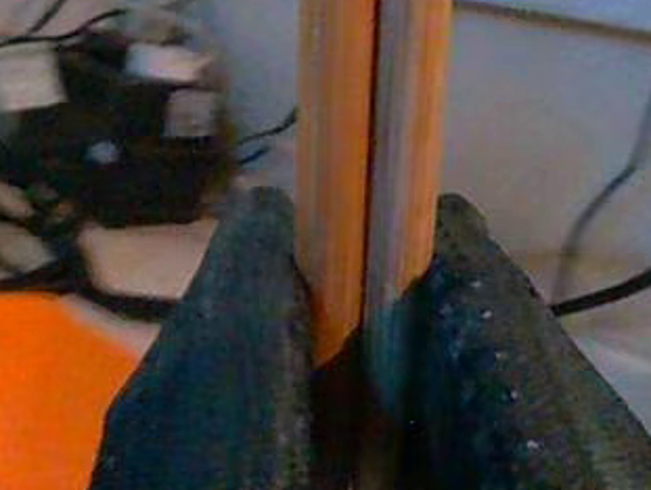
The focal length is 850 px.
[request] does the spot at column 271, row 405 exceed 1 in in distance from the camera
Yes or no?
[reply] yes
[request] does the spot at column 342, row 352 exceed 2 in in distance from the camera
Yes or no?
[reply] yes
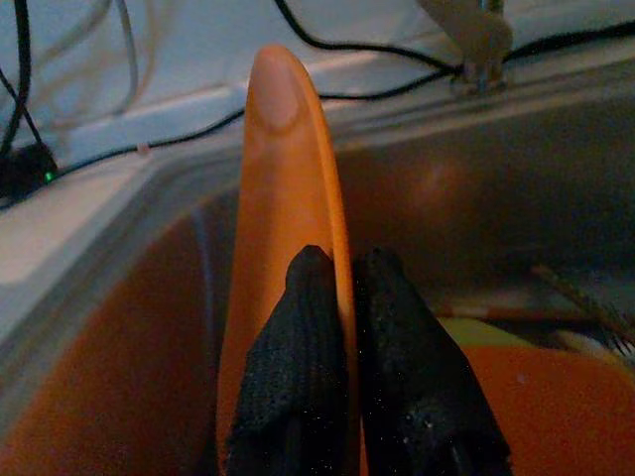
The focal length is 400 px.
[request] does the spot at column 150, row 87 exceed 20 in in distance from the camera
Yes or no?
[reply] no
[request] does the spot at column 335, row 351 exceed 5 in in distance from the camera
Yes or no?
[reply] no
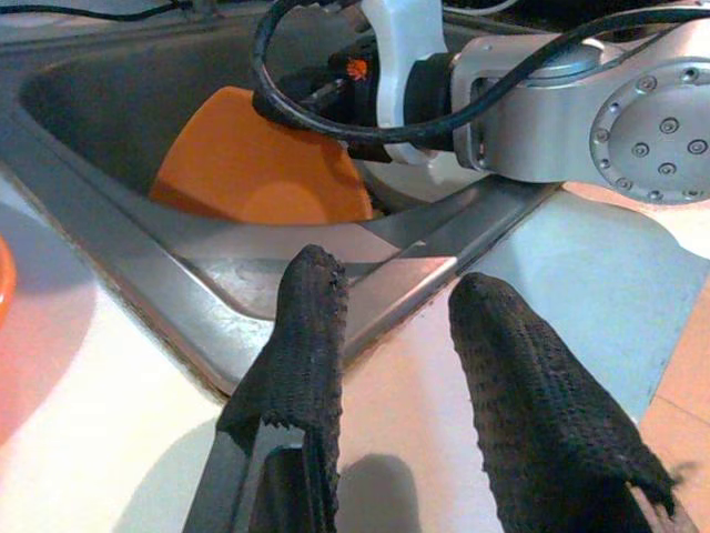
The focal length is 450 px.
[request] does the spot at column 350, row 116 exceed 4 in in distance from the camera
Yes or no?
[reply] yes
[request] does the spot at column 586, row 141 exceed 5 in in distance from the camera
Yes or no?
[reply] yes
